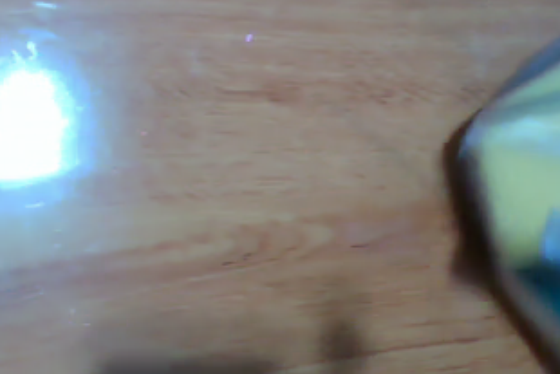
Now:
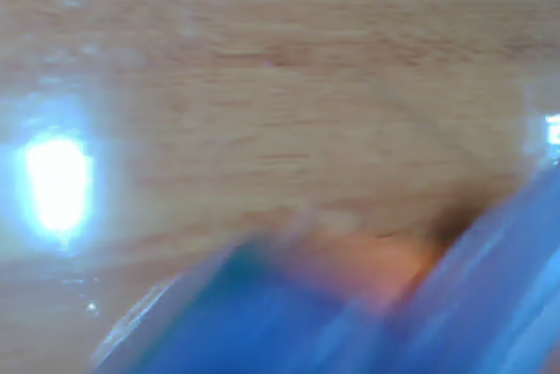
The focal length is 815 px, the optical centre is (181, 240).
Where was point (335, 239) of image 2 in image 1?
[313, 248]
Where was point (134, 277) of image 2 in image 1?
[147, 277]
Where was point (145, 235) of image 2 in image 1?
[157, 243]
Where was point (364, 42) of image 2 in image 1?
[343, 82]
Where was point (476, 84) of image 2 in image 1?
[435, 119]
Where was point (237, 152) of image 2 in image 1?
[235, 174]
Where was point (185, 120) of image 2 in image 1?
[192, 145]
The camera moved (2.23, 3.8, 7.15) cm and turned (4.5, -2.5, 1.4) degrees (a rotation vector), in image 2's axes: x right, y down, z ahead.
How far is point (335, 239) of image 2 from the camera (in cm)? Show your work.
Match in image 1: (313, 248)
Lens distortion: small
With the camera's turn undone = (313, 248) rotated by (-4.5, 2.5, -1.4) degrees = (351, 309)
Parallax in y = 309 - 239 = 70 px
Pixels from centre = 309 - 240 = 69 px
Depth = (focal length · move down - pixels from centre · move ahead) / parallax = (815 · 3.8 - 69 · 7.15) / 70 = (3097 - 493.35) / 70 = 2603.65 / 70 = 37.2 cm
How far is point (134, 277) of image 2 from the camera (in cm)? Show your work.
Match in image 1: (147, 277)
Lens distortion: small
With the camera's turn undone = (147, 277) rotated by (-4.5, 2.5, -1.4) degrees = (184, 342)
Parallax in y = 342 - 277 = 65 px
Pixels from centre = 342 - 240 = 102 px
Depth = (focal length · move down - pixels from centre · move ahead) / parallax = (815 · 3.8 - 102 · 7.15) / 65 = (3097 - 729.3) / 65 = 2367.7 / 65 = 36.4 cm
